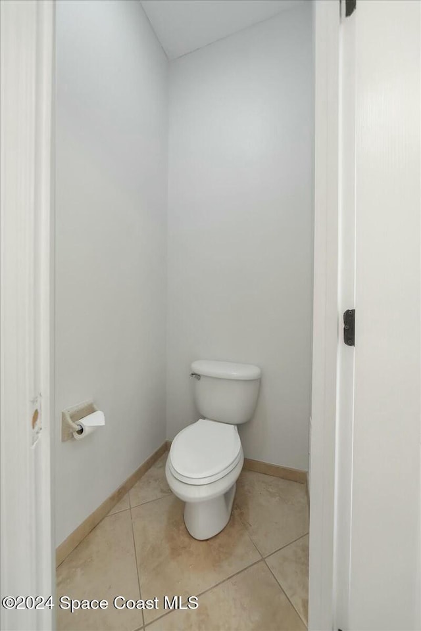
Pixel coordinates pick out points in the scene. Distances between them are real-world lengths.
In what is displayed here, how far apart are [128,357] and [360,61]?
1.41 meters

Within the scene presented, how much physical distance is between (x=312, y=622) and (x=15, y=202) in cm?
119

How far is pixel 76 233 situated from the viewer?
1.08 metres

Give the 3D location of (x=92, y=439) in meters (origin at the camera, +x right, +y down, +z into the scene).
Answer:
(-0.55, 0.58, 1.18)

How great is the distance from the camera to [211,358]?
1.67 meters

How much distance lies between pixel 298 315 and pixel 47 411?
1323 millimetres

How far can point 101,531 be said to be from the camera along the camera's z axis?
1163mm

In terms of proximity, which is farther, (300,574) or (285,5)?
(285,5)

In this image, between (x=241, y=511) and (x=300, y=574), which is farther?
(x=241, y=511)

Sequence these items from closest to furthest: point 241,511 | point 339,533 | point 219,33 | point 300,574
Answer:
point 339,533, point 300,574, point 241,511, point 219,33

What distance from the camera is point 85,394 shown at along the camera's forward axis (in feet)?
3.73

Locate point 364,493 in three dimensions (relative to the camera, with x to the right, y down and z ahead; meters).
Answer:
(0.35, 0.40, 0.57)

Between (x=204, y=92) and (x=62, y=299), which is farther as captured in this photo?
(x=204, y=92)

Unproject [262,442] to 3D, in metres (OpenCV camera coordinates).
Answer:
(0.32, 0.80, 1.59)

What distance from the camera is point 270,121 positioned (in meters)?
1.51

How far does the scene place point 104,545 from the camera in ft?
3.59

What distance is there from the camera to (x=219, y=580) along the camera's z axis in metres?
0.96

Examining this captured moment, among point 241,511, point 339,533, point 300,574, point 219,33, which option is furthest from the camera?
point 219,33

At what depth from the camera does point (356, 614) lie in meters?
0.60

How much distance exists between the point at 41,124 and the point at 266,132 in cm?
146

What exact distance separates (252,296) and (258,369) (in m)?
0.45

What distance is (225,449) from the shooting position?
1180mm

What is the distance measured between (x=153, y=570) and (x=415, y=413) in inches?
44.4
